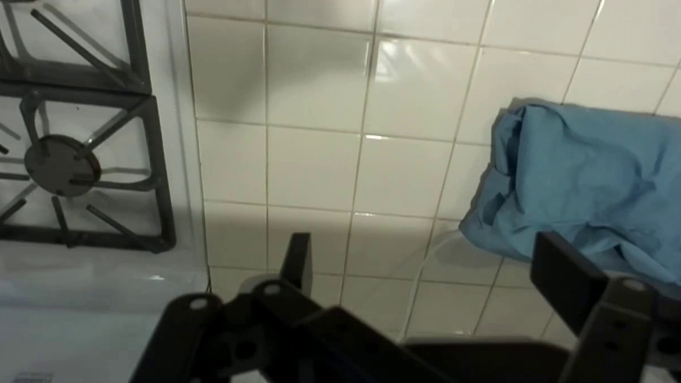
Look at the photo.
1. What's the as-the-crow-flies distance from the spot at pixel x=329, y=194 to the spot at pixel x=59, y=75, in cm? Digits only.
33.5
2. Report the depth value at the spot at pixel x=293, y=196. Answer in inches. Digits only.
21.6
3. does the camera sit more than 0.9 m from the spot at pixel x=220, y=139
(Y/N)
N
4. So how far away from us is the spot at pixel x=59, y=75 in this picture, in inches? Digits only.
18.3
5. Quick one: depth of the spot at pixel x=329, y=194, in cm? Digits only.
54.5
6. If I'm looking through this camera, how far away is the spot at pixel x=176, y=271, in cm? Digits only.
61.9
